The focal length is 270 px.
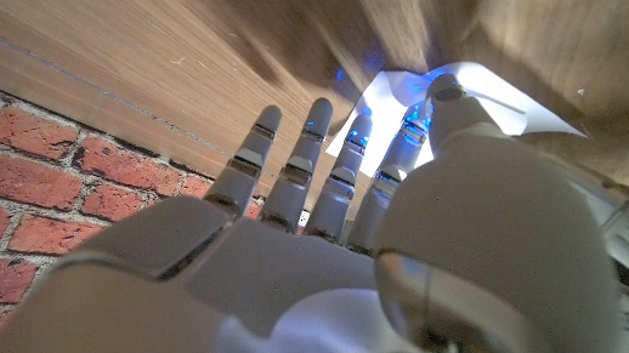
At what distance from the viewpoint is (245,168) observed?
11.6 centimetres

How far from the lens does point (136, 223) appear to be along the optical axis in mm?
67

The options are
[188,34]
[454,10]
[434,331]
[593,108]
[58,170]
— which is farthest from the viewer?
[58,170]

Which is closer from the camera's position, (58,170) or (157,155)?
(58,170)

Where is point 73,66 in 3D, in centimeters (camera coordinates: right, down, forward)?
(-21.5, -9.2, 26.4)

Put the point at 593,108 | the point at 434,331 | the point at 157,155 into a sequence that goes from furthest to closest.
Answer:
the point at 157,155
the point at 593,108
the point at 434,331

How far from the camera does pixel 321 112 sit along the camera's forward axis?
0.14 metres

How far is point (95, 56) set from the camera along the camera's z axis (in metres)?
0.23

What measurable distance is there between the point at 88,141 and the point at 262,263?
0.60 meters

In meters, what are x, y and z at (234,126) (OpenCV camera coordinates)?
(-0.082, -0.049, 0.294)

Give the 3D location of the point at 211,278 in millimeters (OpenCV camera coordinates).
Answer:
(-21, 20, 60)

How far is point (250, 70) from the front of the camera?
0.18 metres

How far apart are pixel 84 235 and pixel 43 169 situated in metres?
0.12

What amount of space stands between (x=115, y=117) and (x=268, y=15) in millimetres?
365

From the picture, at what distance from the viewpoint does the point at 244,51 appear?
162 mm

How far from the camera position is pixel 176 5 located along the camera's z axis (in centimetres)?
14.3

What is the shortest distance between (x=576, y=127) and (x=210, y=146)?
15.80 inches

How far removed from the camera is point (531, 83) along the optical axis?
0.376 ft

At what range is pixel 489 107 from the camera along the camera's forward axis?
0.13m

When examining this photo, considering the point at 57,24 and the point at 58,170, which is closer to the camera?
the point at 57,24

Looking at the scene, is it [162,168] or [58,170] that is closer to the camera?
[58,170]

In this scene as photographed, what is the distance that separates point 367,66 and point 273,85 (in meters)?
0.07

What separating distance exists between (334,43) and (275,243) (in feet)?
0.33
